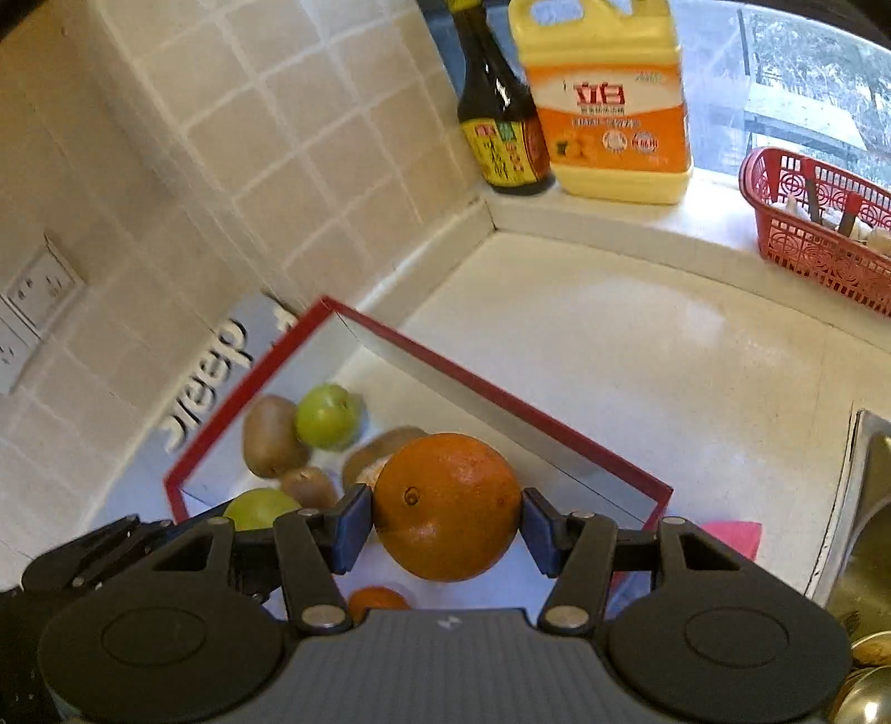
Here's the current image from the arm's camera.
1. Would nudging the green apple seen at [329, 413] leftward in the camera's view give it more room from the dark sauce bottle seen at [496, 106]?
Yes
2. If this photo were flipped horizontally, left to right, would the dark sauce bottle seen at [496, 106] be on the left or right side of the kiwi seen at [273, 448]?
Left
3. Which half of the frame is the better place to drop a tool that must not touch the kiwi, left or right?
Right
